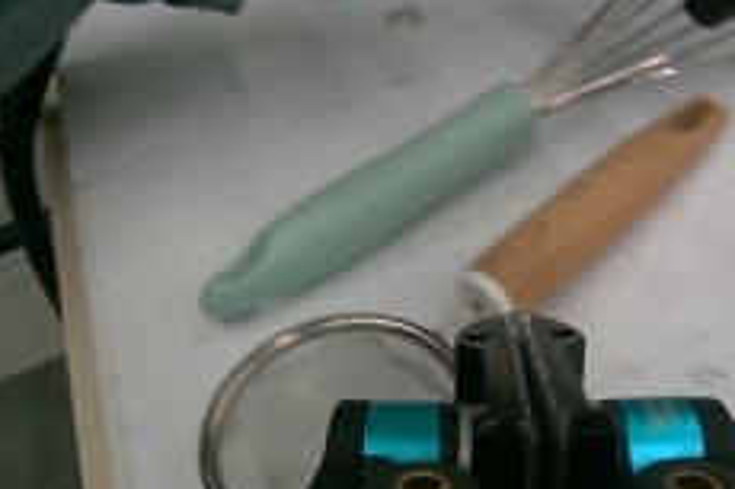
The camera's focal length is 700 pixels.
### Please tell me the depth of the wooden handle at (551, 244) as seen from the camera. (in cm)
About 20 cm.

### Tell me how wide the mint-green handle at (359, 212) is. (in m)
About 0.02 m.

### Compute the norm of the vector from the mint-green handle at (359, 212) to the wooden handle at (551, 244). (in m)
About 0.07 m.

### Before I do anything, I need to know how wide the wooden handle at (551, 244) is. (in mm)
About 21 mm.

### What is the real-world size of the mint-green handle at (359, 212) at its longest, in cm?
About 13 cm.

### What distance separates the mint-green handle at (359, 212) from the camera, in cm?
About 23 cm.

